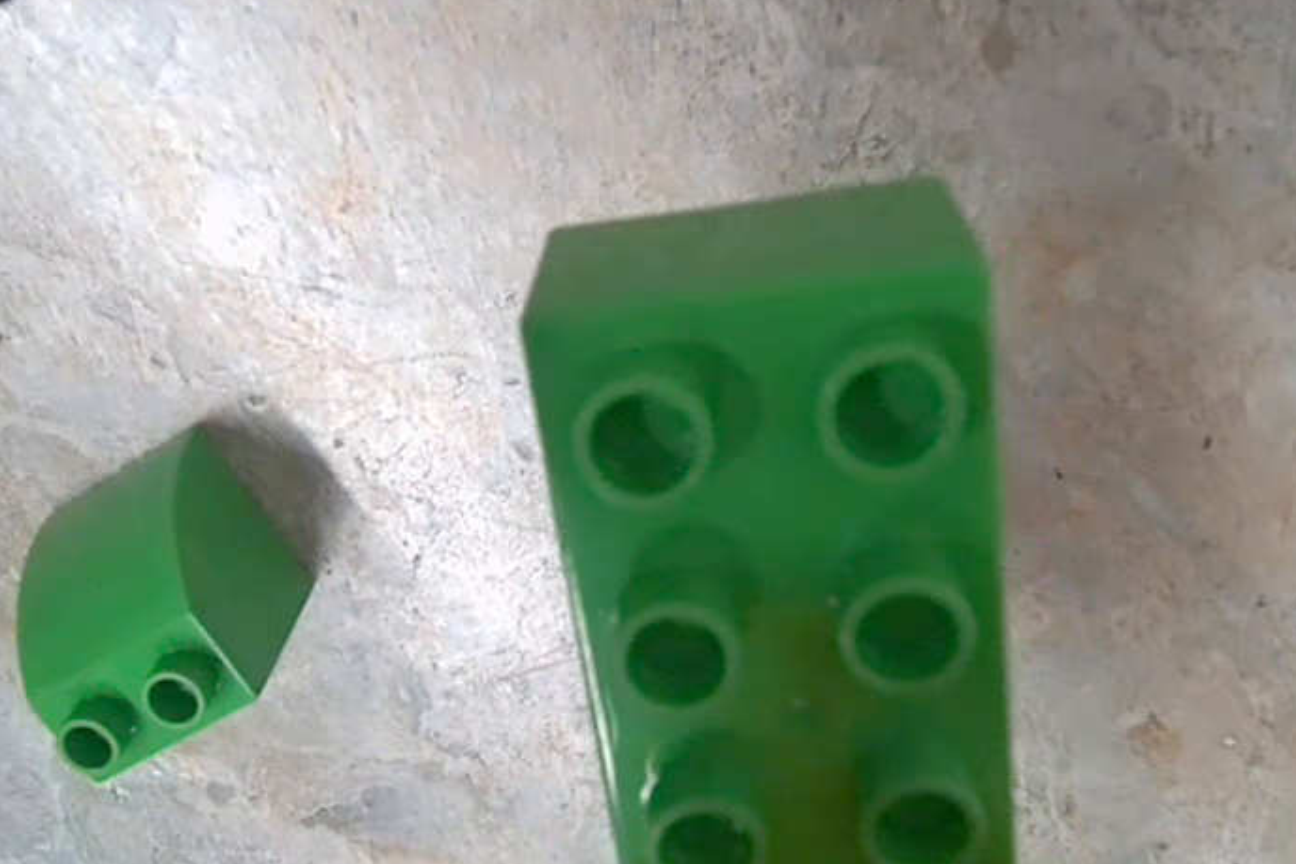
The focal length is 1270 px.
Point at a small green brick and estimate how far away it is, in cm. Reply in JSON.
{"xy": [168, 586], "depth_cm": 18.0}
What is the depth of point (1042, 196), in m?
0.179
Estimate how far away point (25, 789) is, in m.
0.228
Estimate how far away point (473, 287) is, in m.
0.189
